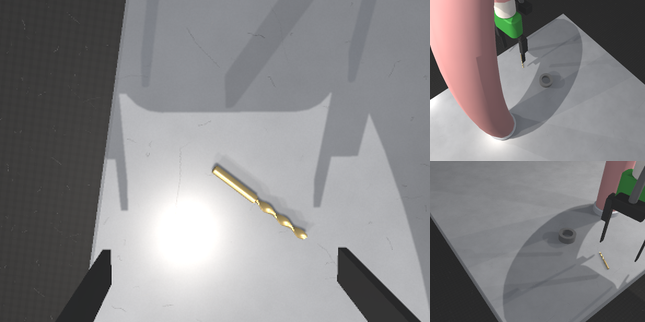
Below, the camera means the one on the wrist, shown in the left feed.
So how far away from us is pixel (385,241) in this picture? Answer in mm. Leave out the unit. 203
Say whether pixel (119,289) is located less than 100 millimetres from the camera that shot this. no
What's the camera depth reading for pixel (417,281)? Answer in mm. Leave out the unit. 208
What's the distance to pixel (15,13) from the camera position? Answer in mm. Leave out the unit. 960
depth check: pixel (71,102) vs pixel (335,255), which is farther pixel (71,102)
Give me the depth of pixel (21,66). Answer in mm. Leave out the unit. 985
